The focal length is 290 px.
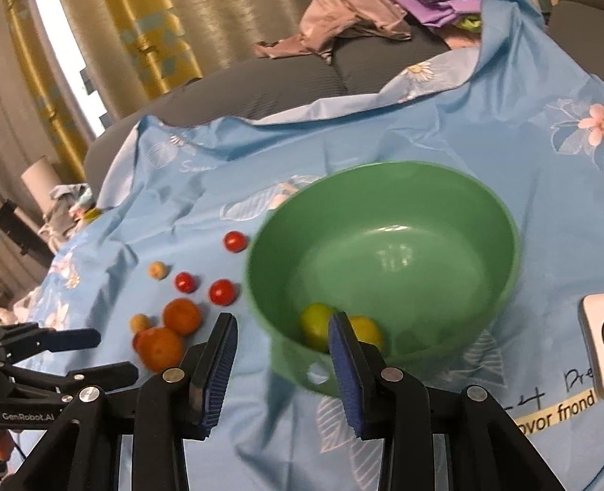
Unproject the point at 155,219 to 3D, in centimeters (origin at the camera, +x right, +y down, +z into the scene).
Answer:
(-25.0, -4.4, 45.2)

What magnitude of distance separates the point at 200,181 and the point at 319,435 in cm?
52.5

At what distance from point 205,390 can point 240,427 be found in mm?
137

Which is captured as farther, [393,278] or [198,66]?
[198,66]

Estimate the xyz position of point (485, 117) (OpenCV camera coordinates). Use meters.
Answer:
(0.362, -0.247, 0.449)

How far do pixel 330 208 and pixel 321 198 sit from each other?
0.54 inches

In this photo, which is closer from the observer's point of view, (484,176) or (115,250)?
(484,176)

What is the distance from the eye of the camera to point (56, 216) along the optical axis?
0.65 meters

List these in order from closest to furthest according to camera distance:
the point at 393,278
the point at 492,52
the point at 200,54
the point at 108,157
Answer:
the point at 393,278
the point at 492,52
the point at 108,157
the point at 200,54

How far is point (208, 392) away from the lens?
0.234ft

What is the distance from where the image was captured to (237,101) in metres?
0.59

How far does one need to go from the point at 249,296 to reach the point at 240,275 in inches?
5.68

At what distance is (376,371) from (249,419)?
0.454 feet

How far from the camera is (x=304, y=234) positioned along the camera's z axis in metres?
0.28

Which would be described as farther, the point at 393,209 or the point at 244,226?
the point at 244,226

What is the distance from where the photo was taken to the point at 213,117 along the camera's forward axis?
0.60m

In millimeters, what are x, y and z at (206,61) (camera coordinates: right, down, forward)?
(-352, -698, 904)

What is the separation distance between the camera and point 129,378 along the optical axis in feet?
0.53

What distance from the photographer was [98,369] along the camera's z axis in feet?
0.46

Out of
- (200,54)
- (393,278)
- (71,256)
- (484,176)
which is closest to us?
(393,278)

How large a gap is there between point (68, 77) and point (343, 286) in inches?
51.79

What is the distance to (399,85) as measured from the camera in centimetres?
49.8

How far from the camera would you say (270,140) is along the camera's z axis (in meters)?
0.61
